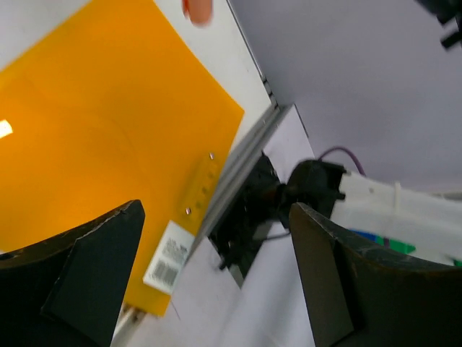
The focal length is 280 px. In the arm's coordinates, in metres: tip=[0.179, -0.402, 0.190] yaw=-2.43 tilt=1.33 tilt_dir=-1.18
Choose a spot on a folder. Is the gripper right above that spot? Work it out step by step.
Folder: pixel (116, 118)
Where the gripper would land: (72, 228)
Gap right in the image ~ 0.025 m
Gap up in the image ~ 0.115 m
Image right, in the arm's axes = (cos(yaw), sin(yaw)) = (cos(-2.43), sin(-2.43)) = (-0.757, -0.653)
Image up, in the arm's axes = (-sin(yaw), cos(yaw)) = (0.653, -0.757)
Move = gap right * image right + gap up * image up = 0.025 * (-0.757, -0.653) + 0.115 * (0.653, -0.757) = (0.056, -0.103) m
Goal = tip + move = (0.179, -0.402) + (0.056, -0.103) = (0.235, -0.505) m
Length of the move = sqrt(0.056**2 + (-0.103)**2) = 0.117 m
Lined up (within 0.02 m)? 0.117 >= 0.02, so no
